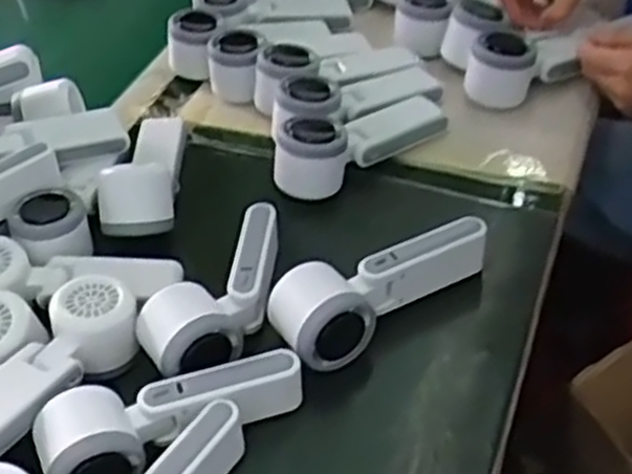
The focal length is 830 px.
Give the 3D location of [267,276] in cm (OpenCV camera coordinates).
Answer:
(-3.5, 2.8, 59.8)

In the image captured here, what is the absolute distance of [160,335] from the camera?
0.543 meters

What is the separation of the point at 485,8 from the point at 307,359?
0.454m

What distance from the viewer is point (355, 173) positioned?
2.310 ft

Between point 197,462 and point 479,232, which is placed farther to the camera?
point 479,232

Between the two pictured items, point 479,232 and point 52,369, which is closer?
point 52,369

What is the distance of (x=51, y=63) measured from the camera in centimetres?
110.9

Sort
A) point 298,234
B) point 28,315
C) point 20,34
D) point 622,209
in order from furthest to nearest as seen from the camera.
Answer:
1. point 20,34
2. point 622,209
3. point 298,234
4. point 28,315

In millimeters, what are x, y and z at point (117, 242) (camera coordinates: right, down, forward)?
(-158, 5, 657)

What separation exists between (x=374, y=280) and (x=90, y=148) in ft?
0.939

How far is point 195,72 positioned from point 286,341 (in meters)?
0.355

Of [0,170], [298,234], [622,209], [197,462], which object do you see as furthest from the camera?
[622,209]

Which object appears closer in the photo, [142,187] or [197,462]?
[197,462]

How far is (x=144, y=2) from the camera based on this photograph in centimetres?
113.6

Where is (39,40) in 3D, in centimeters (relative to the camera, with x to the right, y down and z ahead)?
(-37.1, -26.3, 109.8)

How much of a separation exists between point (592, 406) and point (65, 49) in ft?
2.780

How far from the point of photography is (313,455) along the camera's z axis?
538 mm

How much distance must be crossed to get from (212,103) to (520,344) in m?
0.390

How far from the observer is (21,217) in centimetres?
62.9

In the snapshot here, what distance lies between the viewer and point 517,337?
22.50 inches

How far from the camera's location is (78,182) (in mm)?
681

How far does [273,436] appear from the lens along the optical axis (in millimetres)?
529
